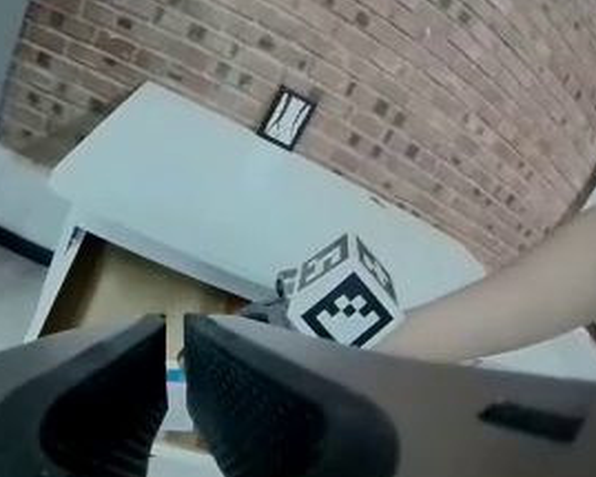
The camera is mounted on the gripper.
| pixel x=111, y=291-pixel x=107, y=65 closer to camera | Pixel x=111, y=291. |
| the drawer seen at x=118, y=287 depth | 51.3 cm. |
| nearest pick (pixel x=284, y=245, pixel x=275, y=23) | Pixel x=284, y=245. |
| farther item, pixel x=74, y=80 vs pixel x=9, y=245 | Pixel x=9, y=245. |
| distance the drawer seen at x=118, y=287 to pixel x=284, y=245 | 28.4 cm. |
